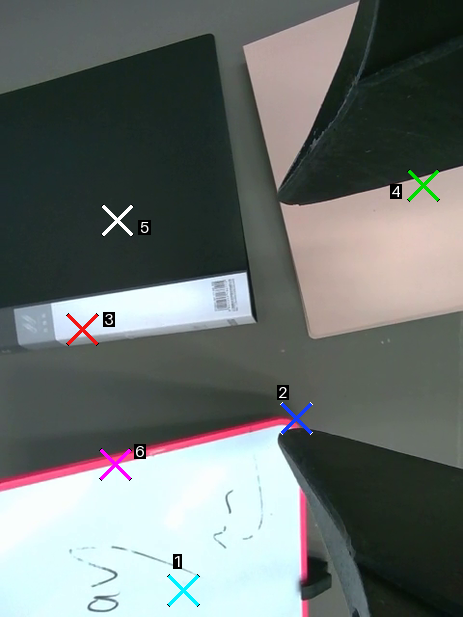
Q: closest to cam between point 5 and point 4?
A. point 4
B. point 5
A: A
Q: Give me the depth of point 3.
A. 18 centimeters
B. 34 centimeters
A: B
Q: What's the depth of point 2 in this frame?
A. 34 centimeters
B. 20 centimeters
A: A
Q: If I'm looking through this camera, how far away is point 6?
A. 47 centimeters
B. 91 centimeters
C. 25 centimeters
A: C
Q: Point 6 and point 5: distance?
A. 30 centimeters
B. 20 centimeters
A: B
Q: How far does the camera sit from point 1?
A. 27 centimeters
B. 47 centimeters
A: A
